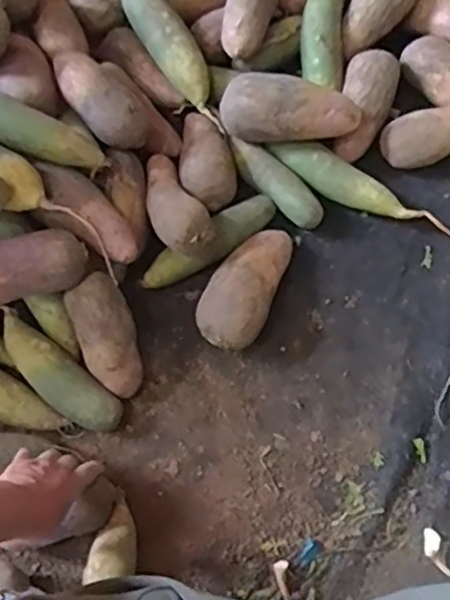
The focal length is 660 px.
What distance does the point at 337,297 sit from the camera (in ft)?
2.724

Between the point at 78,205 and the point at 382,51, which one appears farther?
the point at 382,51

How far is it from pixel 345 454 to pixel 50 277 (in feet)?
1.292

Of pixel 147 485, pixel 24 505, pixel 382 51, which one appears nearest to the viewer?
pixel 24 505

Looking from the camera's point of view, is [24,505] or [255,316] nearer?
[24,505]

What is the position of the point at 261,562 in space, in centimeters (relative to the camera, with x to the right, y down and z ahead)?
(3.9, 28.9, 73.1)

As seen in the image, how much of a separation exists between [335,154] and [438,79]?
0.166 metres

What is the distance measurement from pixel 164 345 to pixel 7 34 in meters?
0.417

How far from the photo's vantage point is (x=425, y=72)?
0.868m

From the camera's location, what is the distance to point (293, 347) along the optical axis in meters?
0.816

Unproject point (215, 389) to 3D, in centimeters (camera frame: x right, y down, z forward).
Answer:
(-1.2, 10.8, 79.7)

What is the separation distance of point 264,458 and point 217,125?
1.400 ft

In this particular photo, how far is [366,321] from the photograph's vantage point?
82.2 cm

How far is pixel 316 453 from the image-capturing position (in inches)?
30.52

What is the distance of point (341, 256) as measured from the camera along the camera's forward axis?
0.852 metres

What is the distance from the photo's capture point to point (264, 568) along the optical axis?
72.8cm

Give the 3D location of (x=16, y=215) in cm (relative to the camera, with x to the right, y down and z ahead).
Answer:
(-23.1, -9.4, 71.7)

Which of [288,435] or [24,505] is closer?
[24,505]

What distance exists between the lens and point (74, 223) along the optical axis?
74.2 centimetres

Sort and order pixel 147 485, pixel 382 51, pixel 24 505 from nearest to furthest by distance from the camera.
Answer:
1. pixel 24 505
2. pixel 147 485
3. pixel 382 51

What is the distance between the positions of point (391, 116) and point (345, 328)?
298 millimetres

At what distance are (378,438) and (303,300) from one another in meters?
0.188

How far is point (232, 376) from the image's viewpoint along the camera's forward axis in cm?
80.3
